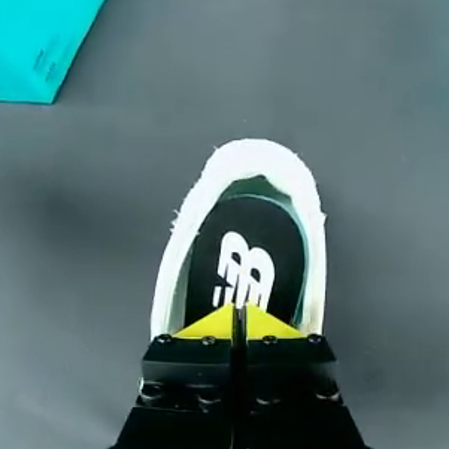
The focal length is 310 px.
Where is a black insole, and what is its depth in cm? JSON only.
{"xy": [248, 255], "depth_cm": 13.3}
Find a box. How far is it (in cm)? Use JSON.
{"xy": [6, 49], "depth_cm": 17.7}
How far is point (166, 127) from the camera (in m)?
0.25
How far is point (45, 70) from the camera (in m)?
0.23
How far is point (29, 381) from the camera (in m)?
0.20
